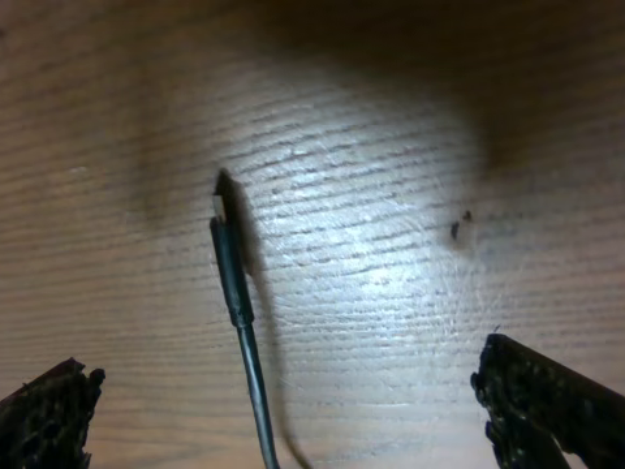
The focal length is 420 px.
Prompt: How far back from the lens is the point at <223, 65> in cm? Number only.
Response: 9.2

Prompt: distance the point at <5, 201> and the point at <285, 344>
Report lengths in cm. Number only.
Response: 9.5

Prompt: Measured from the camera, is the point at <466, 341> farther than the point at <513, 162>? Write 1 for yes and 0 for no.
Response: 1

